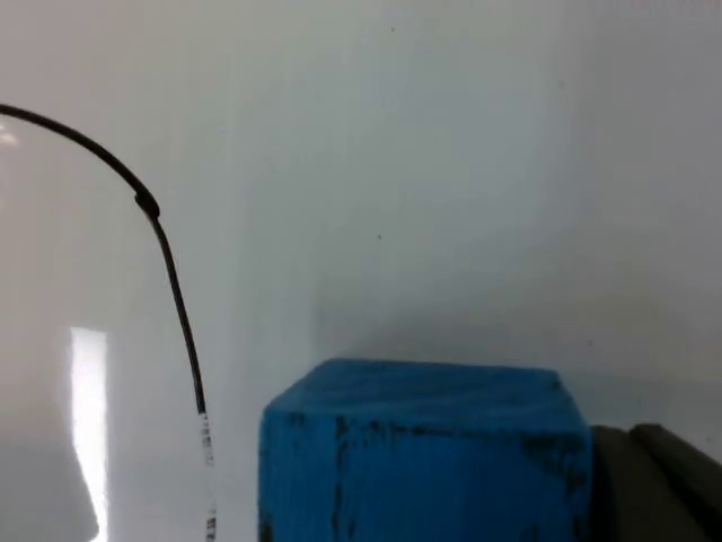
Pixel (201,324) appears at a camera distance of 0.170 m.
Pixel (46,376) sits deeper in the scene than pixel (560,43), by 0.031 m.
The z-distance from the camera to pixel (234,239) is 0.166 m.
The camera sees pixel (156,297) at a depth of 0.172 m.
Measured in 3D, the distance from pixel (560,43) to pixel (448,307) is 0.062 m.
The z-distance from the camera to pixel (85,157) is 0.173 m.
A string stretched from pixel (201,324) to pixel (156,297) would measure 0.014 m.
